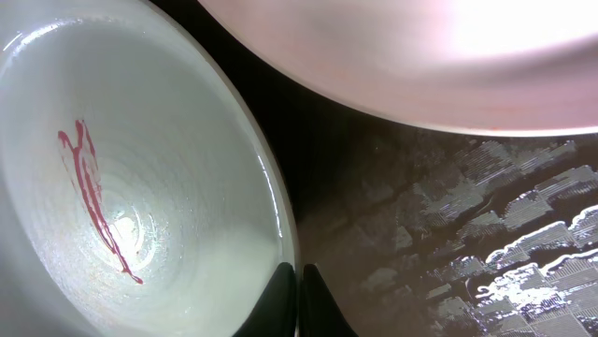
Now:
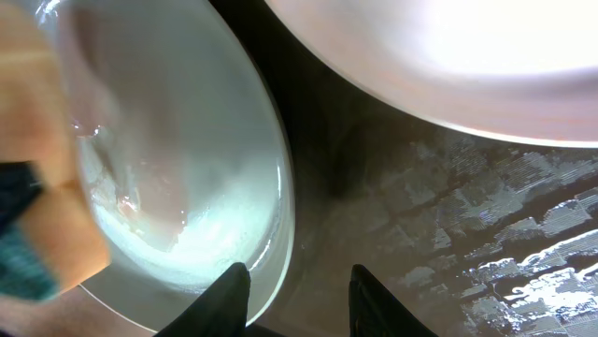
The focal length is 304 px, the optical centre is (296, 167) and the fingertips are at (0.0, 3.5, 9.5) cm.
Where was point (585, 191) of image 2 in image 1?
[545, 181]
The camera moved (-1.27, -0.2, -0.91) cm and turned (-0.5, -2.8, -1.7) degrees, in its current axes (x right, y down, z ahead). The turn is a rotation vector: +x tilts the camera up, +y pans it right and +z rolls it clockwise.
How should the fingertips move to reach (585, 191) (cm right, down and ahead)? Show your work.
Match in image 1: (545, 181)
Lens distortion: small
With the camera's turn undone = (545, 181) rotated by (0.5, 2.8, 1.7) degrees = (570, 187)
Parallax in x = 570 − 585 = -15 px
Pixels from centre = 570 − 296 = 274 px
Depth = (focal length × move right − pixels from centre × move ahead) / parallax = (304 × (-1.27) − 274 × (-0.91)) / (-15) = (-386.08 − (-249.34)) / (-15) = -136.74 / (-15) = 9.1 cm
Right of the camera = (x − centre x) × depth / focal length = (585 − 296) × 9.1 / 304 = 8.7 cm
Down from the camera = (y − centre y) × depth / focal length = (191 − 167) × 9.1 / 304 = 0.7 cm
From the fingertips = (right, down, depth) − fingertips = (8.7, 0.7, 9.1) − (0.0, 3.5, 9.5) = (8.7, -2.8, -0.4) cm
Between the fingers? no
